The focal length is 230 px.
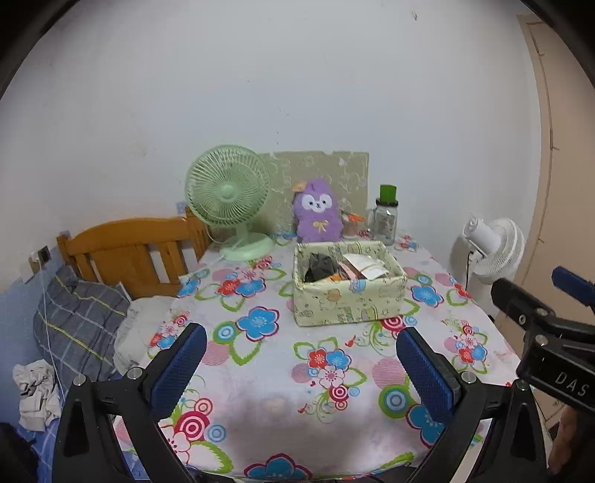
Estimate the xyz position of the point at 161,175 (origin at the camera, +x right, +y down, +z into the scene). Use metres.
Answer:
(-0.493, -0.302, 0.672)

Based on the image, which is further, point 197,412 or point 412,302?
point 412,302

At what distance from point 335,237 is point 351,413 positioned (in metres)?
0.513

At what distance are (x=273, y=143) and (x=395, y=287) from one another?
0.569m

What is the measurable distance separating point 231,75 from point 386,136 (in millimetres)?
552

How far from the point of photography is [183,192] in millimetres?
711

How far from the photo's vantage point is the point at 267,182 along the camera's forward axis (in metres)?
0.543

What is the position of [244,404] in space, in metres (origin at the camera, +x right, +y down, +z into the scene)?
(-0.079, 0.206, 0.271)

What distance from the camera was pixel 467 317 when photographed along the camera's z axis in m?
0.383

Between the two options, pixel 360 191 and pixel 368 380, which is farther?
pixel 360 191

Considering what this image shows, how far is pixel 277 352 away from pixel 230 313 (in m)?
0.146

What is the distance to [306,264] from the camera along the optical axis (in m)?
0.507

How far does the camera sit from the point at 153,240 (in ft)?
2.464

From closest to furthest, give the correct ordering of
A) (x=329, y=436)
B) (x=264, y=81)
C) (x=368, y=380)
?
1. (x=329, y=436)
2. (x=368, y=380)
3. (x=264, y=81)

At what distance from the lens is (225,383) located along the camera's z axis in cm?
30.2

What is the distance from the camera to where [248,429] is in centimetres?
23.7

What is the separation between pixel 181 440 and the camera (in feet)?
0.676

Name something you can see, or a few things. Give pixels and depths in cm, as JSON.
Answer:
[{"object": "green lid", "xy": [388, 193], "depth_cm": 62.7}, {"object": "flowered table", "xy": [283, 375], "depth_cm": 31.9}, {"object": "wooden headboard", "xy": [130, 253], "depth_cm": 76.7}, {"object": "green desk fan", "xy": [231, 201], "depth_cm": 52.0}, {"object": "purple plush toy", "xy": [317, 211], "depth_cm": 66.6}, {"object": "pale green patterned box", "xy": [348, 297], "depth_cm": 36.8}]
